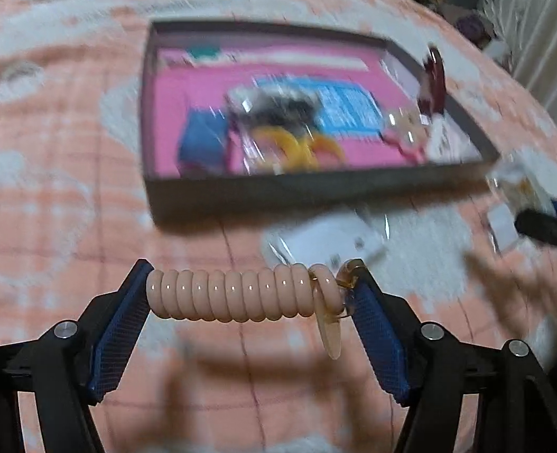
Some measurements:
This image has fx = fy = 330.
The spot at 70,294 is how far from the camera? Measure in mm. Approximately 149 mm.
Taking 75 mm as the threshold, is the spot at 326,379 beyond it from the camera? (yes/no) Yes.
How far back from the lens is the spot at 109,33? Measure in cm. Approximately 29.6 cm.
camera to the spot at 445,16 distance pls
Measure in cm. Approximately 125.8 cm.
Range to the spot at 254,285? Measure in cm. Approximately 10.2 cm.
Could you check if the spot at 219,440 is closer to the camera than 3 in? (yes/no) No.
